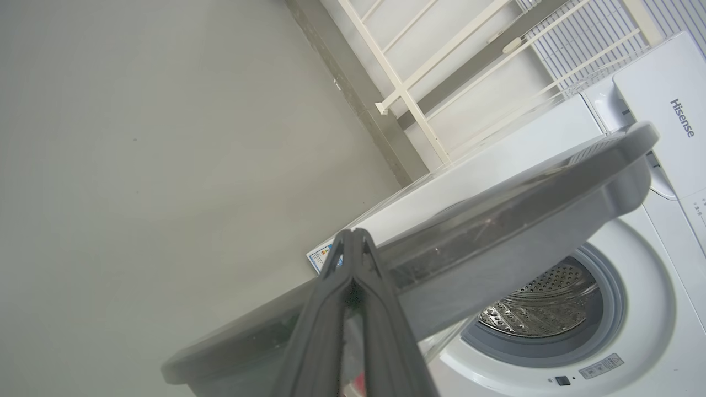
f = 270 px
### Distance between pixel (292, 273) and pixel (170, 348) please
[A] 15.0 cm [B] 36.0 cm [C] 23.3 cm
B

### I want to know how far pixel (170, 348) is from the camera.
[A] 9.7 cm [B] 16.9 cm [C] 29.2 cm [D] 50.6 cm
D

### How far is pixel (292, 273) from me, looking through this camera?
[A] 214.4 cm [B] 49.9 cm [C] 131.9 cm [D] 81.2 cm
D

